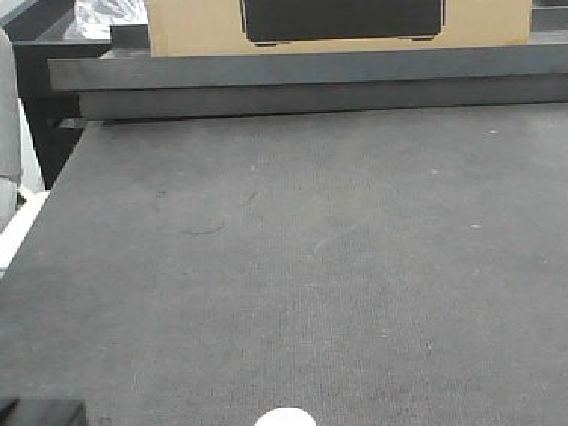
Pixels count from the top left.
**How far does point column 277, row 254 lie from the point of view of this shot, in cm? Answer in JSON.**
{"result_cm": 68.4}

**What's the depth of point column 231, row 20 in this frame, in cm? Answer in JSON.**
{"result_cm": 91.9}

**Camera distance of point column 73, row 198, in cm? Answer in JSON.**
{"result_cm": 80.9}

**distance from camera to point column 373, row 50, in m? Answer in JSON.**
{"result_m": 0.909}

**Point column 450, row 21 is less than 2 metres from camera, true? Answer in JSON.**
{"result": true}

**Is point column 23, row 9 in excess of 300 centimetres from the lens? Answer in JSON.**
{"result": false}

